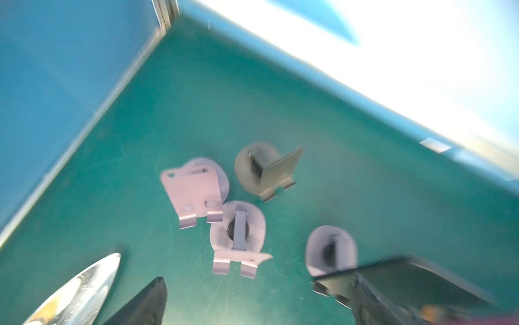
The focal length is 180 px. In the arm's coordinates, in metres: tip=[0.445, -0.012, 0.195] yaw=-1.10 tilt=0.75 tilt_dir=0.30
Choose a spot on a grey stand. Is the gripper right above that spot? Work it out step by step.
Grey stand: pixel (267, 171)
Spot straight below the gripper: (234, 252)
Gap right in the image ≈ 0.031 m
Gap up in the image ≈ 0.089 m
Image right, in the arm's axes = (cos(yaw), sin(yaw)) = (cos(-1.10), sin(-1.10)) = (0.454, -0.891)
Image up, in the arm's axes = (-sin(yaw), cos(yaw)) = (0.891, 0.454)
Move = gap right × image right + gap up × image up = 0.031 × (0.454, -0.891) + 0.089 × (0.891, 0.454) = (0.093, 0.013) m
Target = tip + move = (0.445, -0.012) + (0.093, 0.013) = (0.538, 0.001) m
Distance to move = √(0.093² + 0.013²) = 0.094 m
Lined up (within 0.02 m)? 0.094 ≥ 0.02, so no
